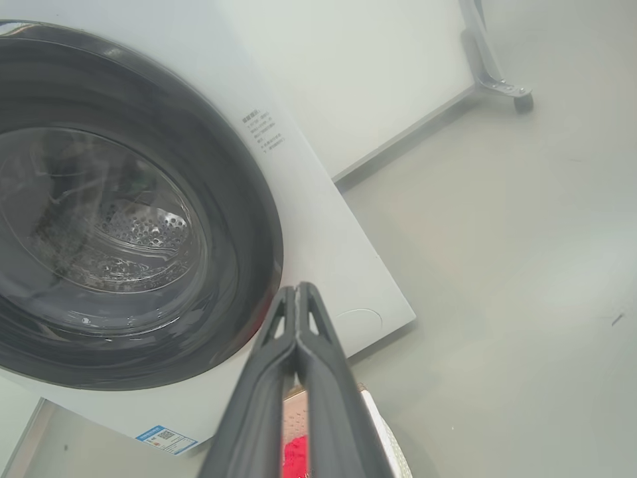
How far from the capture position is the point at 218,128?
314 millimetres

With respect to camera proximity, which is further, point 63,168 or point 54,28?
point 63,168

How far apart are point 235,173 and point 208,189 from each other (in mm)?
39

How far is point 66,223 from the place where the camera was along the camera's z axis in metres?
0.402

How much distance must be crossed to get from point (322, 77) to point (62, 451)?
134.2cm

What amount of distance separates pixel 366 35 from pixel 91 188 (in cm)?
77.5

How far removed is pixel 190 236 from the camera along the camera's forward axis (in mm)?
440

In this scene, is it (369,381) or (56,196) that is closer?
(56,196)

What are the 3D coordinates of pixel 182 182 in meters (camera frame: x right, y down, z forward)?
(-0.146, -0.060, 0.347)

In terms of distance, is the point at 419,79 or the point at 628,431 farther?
the point at 419,79

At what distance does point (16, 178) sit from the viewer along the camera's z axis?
346 mm

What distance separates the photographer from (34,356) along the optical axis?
401 mm

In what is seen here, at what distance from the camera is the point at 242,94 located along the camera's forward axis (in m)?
0.353

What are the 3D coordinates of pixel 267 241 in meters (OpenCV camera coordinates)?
(-0.060, 0.004, 0.385)

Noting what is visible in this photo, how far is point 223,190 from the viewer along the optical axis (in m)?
0.347

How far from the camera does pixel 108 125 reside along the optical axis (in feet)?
0.992

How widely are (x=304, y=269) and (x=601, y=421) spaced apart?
1.309ft

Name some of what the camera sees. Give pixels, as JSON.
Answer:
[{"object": "basket", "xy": [378, 419]}]
